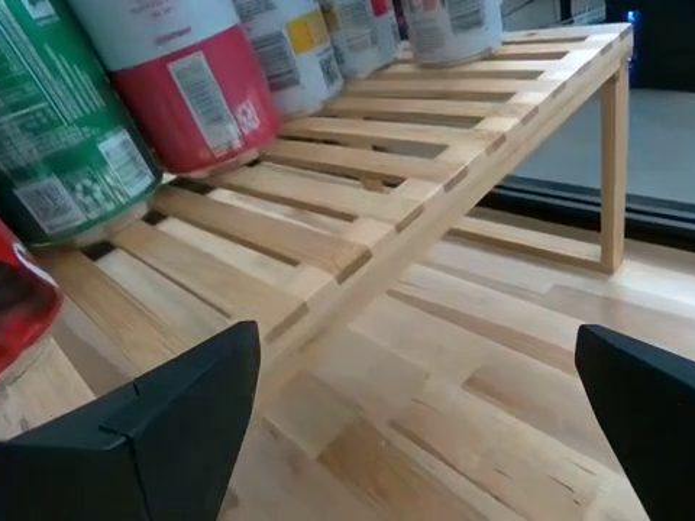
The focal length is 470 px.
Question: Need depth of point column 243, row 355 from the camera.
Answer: About 3.8in.

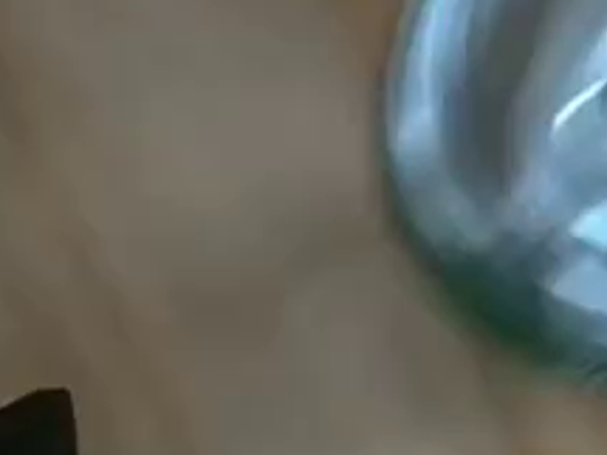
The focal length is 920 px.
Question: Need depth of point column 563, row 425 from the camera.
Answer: About 7.9in.

